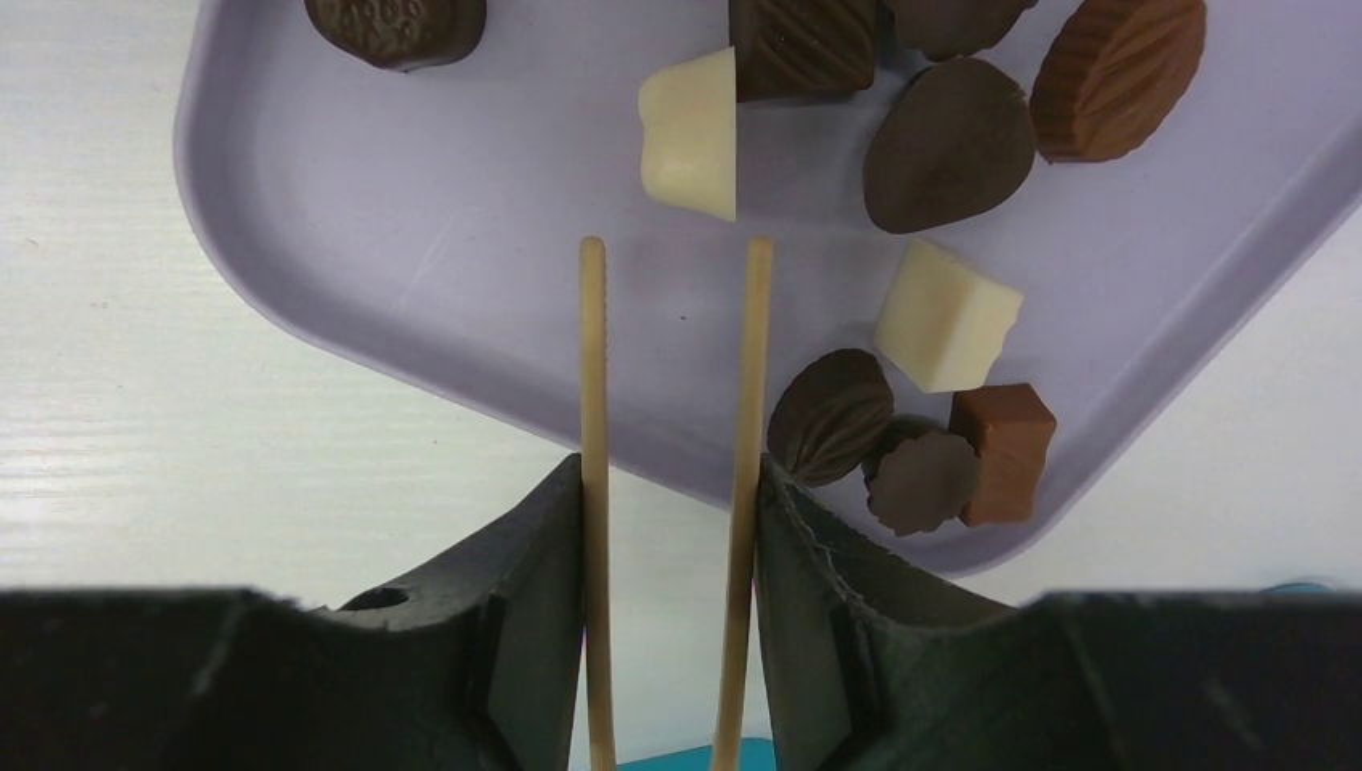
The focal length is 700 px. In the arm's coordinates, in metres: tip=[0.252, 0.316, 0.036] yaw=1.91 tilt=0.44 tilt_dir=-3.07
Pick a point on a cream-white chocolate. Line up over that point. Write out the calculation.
Cream-white chocolate: pixel (688, 95)
Where the gripper would land: (658, 408)
Offset right in the picture ≈ 0.005 m
Offset up in the picture ≈ 0.074 m
Picture right, in the arm's axes = (cos(yaw), sin(yaw)) = (cos(1.91), sin(1.91)) = (-0.333, 0.943)
Picture up, in the arm's axes = (-sin(yaw), cos(yaw)) = (-0.943, -0.333)
Move = offset right × picture right + offset up × picture up = 0.005 × (-0.333, 0.943) + 0.074 × (-0.943, -0.333) = (-0.071, -0.020) m
New position = tip + move = (0.252, 0.316) + (-0.071, -0.020) = (0.181, 0.296) m
Length of the move = √((-0.071)² + (-0.020)²) = 0.074 m
Already lined up (within 0.02 m)? 0.074 ≥ 0.02, so no
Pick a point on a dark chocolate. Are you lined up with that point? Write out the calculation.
Dark chocolate: pixel (408, 36)
Where the gripper would land: (658, 408)
Offset right in the picture ≈ -0.042 m
Offset up in the picture ≈ 0.084 m
Picture right, in the arm's axes = (cos(yaw), sin(yaw)) = (cos(1.91), sin(1.91)) = (-0.333, 0.943)
Picture up, in the arm's axes = (-sin(yaw), cos(yaw)) = (-0.943, -0.333)
Move = offset right × picture right + offset up × picture up = -0.042 × (-0.333, 0.943) + 0.084 × (-0.943, -0.333) = (-0.065, -0.068) m
New position = tip + move = (0.252, 0.316) + (-0.065, -0.068) = (0.187, 0.248) m
Length of the move = √((-0.065)² + (-0.068)²) = 0.094 m
Lined up (within 0.02 m)? 0.094 ≥ 0.02, so no
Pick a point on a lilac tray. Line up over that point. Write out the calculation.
Lilac tray: pixel (394, 193)
Where the gripper would land: (658, 408)
Offset right in the picture ≈ -0.054 m
Offset up in the picture ≈ 0.054 m
Picture right, in the arm's axes = (cos(yaw), sin(yaw)) = (cos(1.91), sin(1.91)) = (-0.333, 0.943)
Picture up, in the arm's axes = (-sin(yaw), cos(yaw)) = (-0.943, -0.333)
Move = offset right × picture right + offset up × picture up = -0.054 × (-0.333, 0.943) + 0.054 × (-0.943, -0.333) = (-0.033, -0.069) m
New position = tip + move = (0.252, 0.316) + (-0.033, -0.069) = (0.219, 0.247) m
Length of the move = √((-0.033)² + (-0.069)²) = 0.076 m
Already lined up (within 0.02 m)? 0.076 ≥ 0.02, so no
